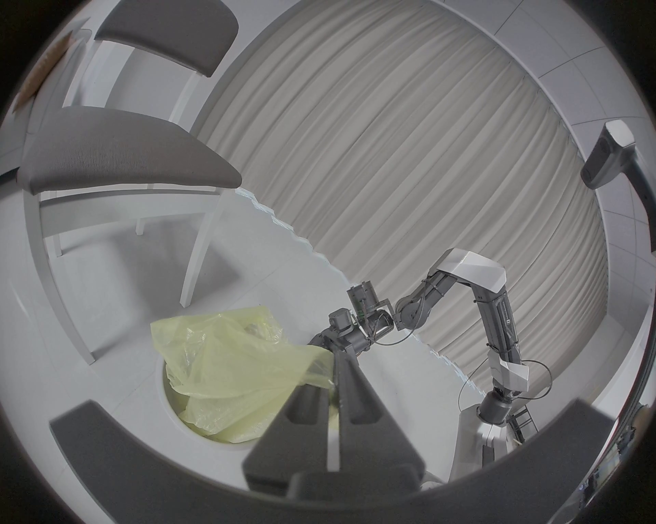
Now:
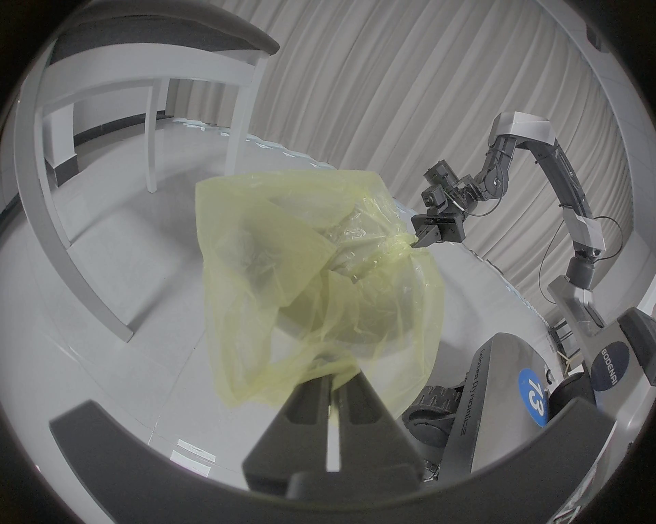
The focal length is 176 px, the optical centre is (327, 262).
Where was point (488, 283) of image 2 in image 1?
[436, 379]
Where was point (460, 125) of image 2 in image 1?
[434, 229]
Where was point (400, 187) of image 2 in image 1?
[367, 276]
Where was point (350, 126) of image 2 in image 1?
[334, 212]
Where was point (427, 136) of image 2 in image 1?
[401, 235]
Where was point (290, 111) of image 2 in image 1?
[287, 184]
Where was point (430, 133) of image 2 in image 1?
[404, 233]
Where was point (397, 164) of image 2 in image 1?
[368, 256]
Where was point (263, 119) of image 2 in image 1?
[263, 183]
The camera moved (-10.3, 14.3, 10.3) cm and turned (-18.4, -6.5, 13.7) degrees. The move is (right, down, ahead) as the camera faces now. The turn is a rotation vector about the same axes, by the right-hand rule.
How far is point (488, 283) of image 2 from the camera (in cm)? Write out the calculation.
In image 1: (436, 379)
Lens distortion: too large to triangulate
Depth ≈ 103.2 cm
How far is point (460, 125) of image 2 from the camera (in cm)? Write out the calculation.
In image 1: (434, 229)
Lens distortion: too large to triangulate
Depth ≈ 80.2 cm
